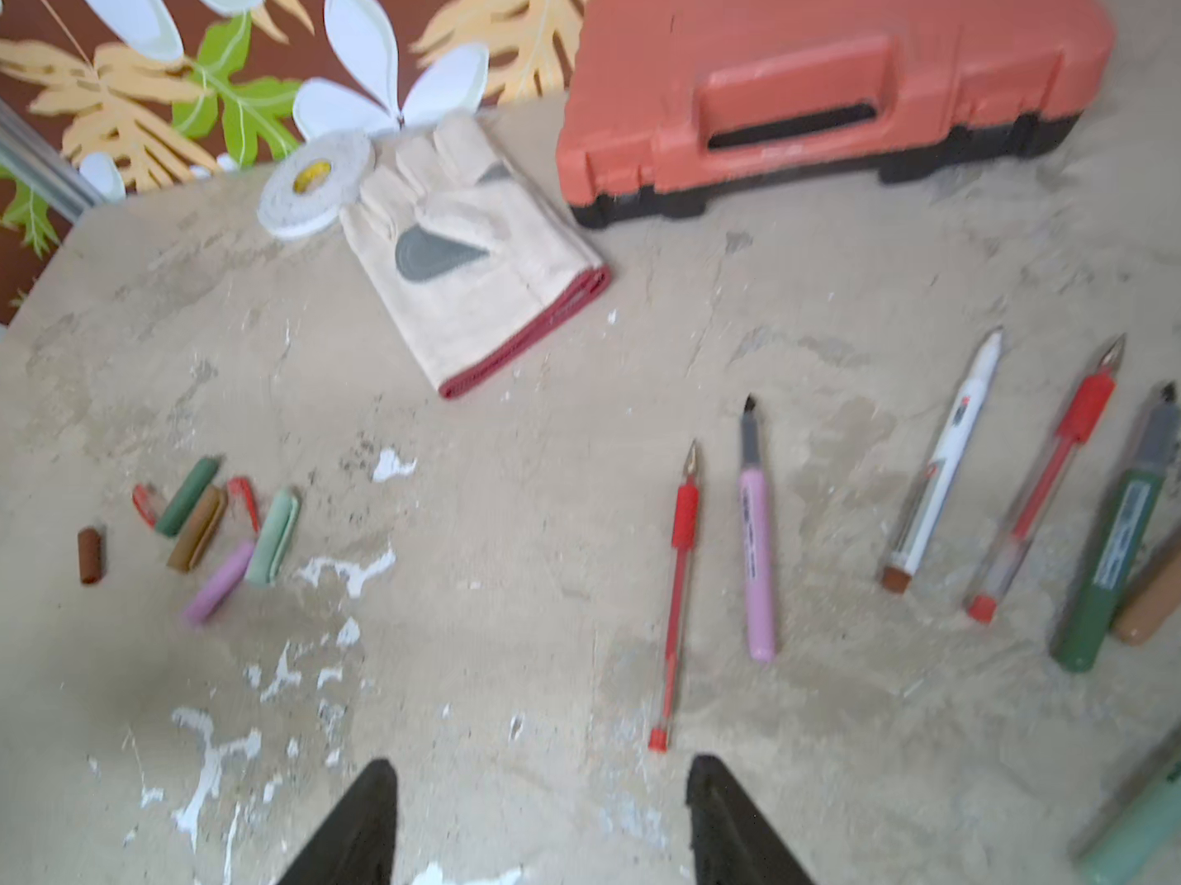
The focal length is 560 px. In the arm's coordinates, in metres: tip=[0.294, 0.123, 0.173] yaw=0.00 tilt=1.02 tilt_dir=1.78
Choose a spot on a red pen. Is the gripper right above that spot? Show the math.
Red pen: pixel (1079, 420)
Spot straight below the gripper: (665, 810)
Error right in the picture: about 0.186 m
Error up in the picture: about 0.132 m
Picture right, in the arm's axes = (cos(yaw), sin(yaw)) = (cos(0.00), sin(0.00)) = (1.000, 0.000)
Picture up, in the arm's axes = (-sin(yaw), cos(yaw)) = (0.000, 1.000)
Move = error right * picture right + error up * picture up = 0.186 * (1.000, 0.000) + 0.132 * (0.000, 1.000) = (0.186, 0.132) m
Target = tip + move = (0.294, 0.123) + (0.186, 0.132) = (0.480, 0.255) m
Length of the move = sqrt(0.186^2 + 0.132^2) = 0.228 m
Lined up (within 0.02 m)? 0.228 >= 0.02, so no
